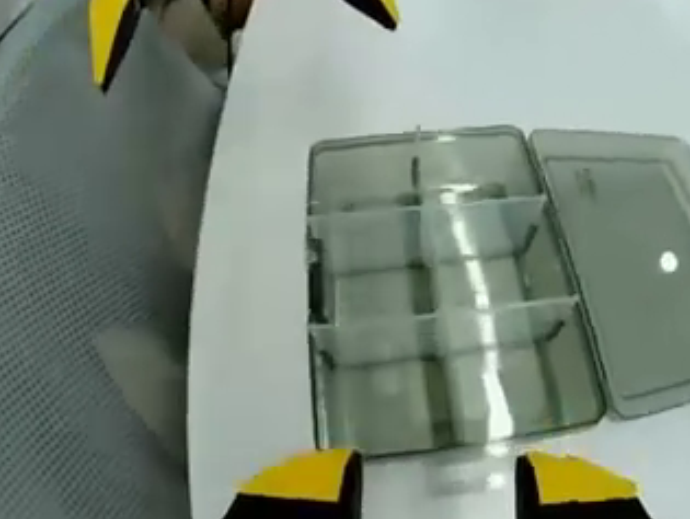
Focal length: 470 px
The picture puts point x=88, y=233 at a depth of 24.7 cm.
Along the camera's viewing axis, point x=143, y=404 is 23.9 cm out.
The picture puts point x=504, y=226 at a depth of 22.2 cm.
The camera is separated from point x=73, y=266 by 23.4 cm.
Point x=152, y=443 is at a depth of 23.2 cm.
Point x=504, y=226 and point x=152, y=443 sit about 22.6 cm from each other.
How much farther point x=193, y=185 is than point x=535, y=347 from the camera: 10.8 cm.
